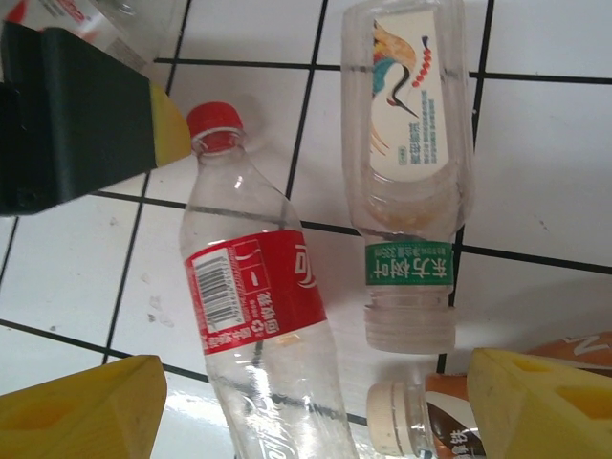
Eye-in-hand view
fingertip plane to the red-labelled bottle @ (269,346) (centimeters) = 5
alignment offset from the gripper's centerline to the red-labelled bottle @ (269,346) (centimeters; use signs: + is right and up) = [-2, -4]
